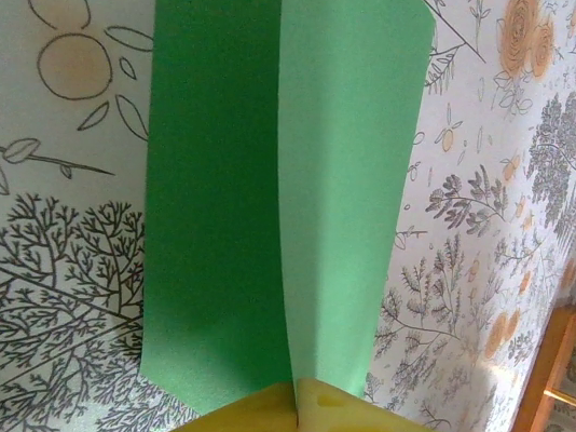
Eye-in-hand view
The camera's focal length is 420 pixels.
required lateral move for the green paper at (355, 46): Right.
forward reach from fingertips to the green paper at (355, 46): 6.2 centimetres.
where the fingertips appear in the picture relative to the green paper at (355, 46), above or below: Below.
